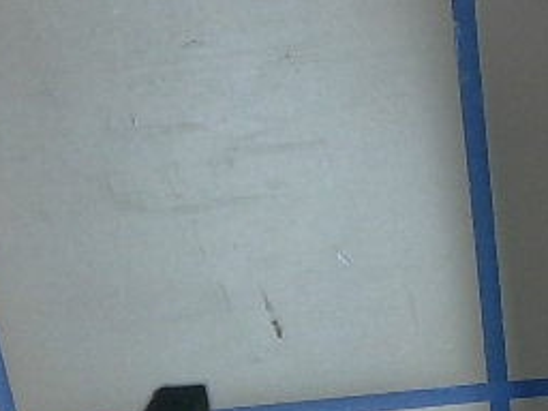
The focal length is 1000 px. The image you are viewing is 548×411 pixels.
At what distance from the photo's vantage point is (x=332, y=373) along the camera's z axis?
48.7cm

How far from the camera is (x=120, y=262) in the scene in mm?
483

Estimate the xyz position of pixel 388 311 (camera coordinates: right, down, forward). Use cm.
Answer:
(5.4, 5.0, 47.2)

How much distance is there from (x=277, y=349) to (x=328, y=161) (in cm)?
9.8

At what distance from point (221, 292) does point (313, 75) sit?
11.3 cm

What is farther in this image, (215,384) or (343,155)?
(215,384)

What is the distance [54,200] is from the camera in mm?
477

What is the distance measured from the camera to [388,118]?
44.0 cm

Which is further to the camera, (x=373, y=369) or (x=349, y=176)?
(x=373, y=369)

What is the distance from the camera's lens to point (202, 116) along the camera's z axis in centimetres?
45.3

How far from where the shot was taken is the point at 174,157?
46.1 centimetres

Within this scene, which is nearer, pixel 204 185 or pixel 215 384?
pixel 204 185

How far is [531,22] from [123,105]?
0.183m

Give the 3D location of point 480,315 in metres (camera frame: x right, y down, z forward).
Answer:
(0.097, 0.052, 0.466)

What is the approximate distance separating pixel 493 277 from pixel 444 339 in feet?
0.129

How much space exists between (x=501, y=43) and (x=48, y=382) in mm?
271

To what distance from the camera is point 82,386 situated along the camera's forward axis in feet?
1.669

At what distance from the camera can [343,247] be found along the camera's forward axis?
0.464m

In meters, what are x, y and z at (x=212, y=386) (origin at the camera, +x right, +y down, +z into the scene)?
(-0.028, 0.087, 0.499)

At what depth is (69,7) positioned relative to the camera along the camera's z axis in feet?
1.459

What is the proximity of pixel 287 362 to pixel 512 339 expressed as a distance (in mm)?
108
